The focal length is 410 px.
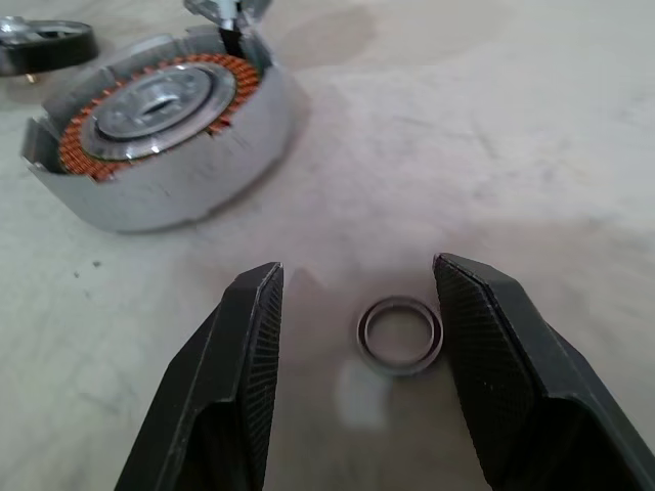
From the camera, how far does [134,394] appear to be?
0.10 m

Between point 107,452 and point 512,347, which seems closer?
point 512,347

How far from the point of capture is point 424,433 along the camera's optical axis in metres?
0.08

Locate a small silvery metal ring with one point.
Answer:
[399,333]

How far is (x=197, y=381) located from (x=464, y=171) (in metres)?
0.10

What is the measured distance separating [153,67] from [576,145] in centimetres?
16.6

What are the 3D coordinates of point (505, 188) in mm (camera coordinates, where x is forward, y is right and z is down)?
(120, 55, -17)

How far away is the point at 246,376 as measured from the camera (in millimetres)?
64

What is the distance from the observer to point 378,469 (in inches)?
3.18

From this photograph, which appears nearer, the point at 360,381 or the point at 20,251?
the point at 360,381

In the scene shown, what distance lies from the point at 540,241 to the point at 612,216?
0.02 meters

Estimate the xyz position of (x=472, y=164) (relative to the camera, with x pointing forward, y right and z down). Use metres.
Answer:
(0.128, 0.048, -0.026)

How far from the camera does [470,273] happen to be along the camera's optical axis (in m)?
0.09

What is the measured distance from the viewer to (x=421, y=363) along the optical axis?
0.09m

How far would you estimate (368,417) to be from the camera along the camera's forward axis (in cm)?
8.7

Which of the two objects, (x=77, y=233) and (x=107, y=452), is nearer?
(x=107, y=452)

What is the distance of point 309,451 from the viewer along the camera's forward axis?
3.34 inches

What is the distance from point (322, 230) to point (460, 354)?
0.05 m
